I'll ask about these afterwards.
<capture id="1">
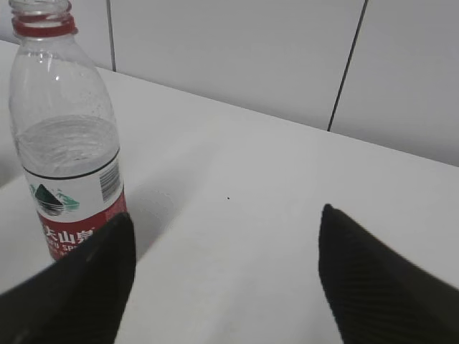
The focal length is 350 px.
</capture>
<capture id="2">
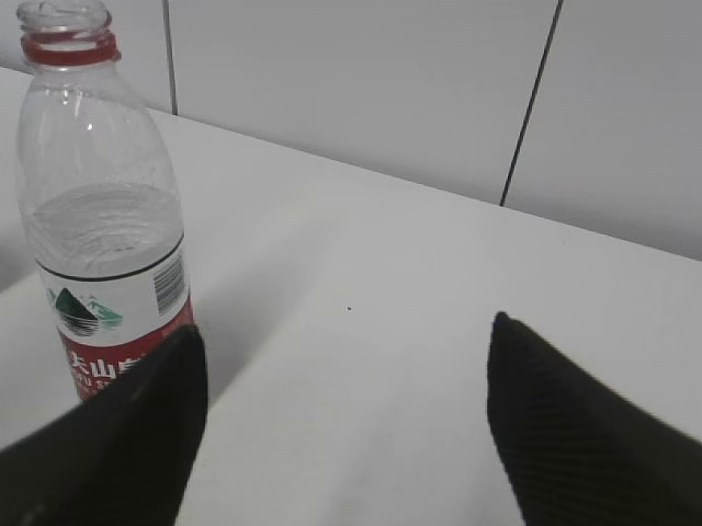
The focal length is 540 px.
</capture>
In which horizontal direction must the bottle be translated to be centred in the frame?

Right.

